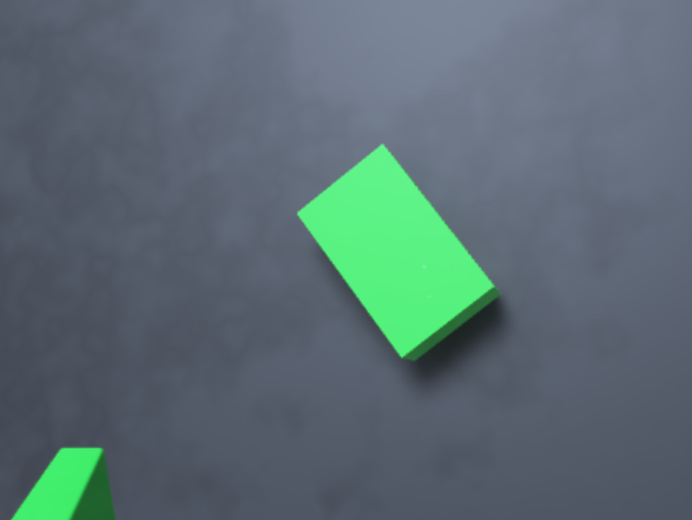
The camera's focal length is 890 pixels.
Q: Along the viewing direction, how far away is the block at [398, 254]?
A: 20.7 centimetres
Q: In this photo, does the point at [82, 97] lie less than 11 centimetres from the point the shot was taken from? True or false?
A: false
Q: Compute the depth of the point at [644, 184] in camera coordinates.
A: 20.7 centimetres
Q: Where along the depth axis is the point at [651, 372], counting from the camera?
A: 20.0 centimetres
